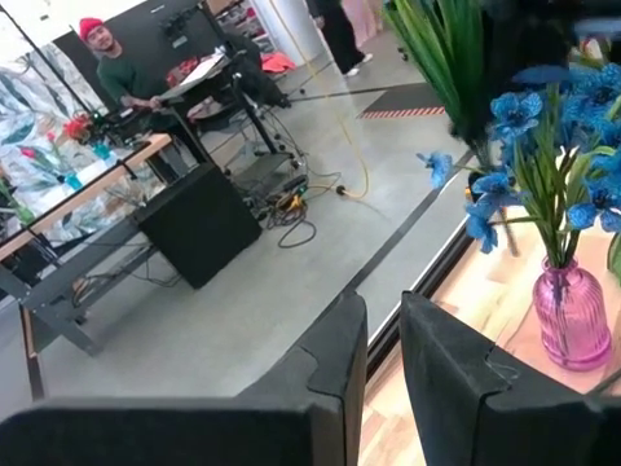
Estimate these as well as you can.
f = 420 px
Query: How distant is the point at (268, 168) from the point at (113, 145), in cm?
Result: About 113.2 centimetres.
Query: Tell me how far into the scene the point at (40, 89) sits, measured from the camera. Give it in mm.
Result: About 3273 millimetres.
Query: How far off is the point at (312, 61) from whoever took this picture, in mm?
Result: About 5715 millimetres.
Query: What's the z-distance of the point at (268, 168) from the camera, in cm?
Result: About 342.3 centimetres.
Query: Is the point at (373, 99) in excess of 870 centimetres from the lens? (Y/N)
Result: N.
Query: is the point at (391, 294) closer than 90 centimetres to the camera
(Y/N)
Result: N.
